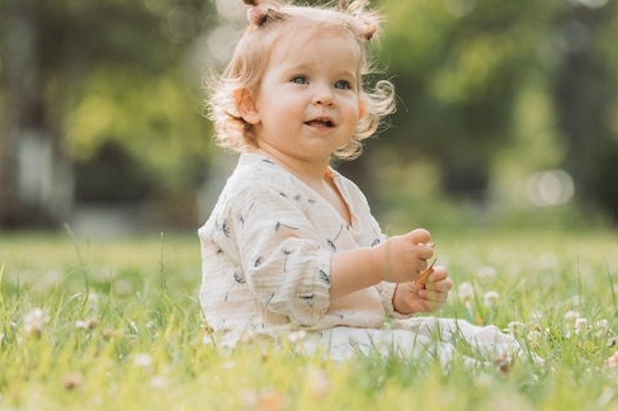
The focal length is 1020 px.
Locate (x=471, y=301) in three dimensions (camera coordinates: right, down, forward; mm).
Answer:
(701, 414, 4369)

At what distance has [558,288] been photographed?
16.0 ft

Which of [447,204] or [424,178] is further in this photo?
[424,178]

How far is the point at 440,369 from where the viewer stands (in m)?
2.73

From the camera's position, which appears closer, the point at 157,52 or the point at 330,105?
the point at 330,105

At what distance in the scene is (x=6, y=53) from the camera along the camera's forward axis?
72.5 ft

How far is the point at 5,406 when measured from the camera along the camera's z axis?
93.2 inches

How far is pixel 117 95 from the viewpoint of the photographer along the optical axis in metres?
27.7

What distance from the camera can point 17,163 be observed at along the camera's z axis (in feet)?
72.1

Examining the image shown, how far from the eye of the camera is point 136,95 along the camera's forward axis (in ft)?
93.0

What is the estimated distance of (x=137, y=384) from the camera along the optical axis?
8.21ft

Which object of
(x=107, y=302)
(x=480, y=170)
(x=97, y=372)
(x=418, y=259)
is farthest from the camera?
(x=480, y=170)

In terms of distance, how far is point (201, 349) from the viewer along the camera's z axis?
9.48 ft

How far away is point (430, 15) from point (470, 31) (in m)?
1.62

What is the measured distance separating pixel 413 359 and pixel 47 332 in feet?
3.60

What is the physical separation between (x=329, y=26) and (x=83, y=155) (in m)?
38.5

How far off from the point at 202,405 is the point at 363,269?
972 mm

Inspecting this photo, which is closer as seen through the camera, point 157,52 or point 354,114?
point 354,114

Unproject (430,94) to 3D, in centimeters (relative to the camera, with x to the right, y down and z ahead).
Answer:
(373, -340, 3101)

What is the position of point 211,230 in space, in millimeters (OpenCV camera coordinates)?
(-326, 83, 3406)

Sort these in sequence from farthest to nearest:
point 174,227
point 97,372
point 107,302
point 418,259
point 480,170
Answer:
point 480,170, point 174,227, point 107,302, point 418,259, point 97,372

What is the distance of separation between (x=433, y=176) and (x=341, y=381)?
4667cm

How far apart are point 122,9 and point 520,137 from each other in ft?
49.9
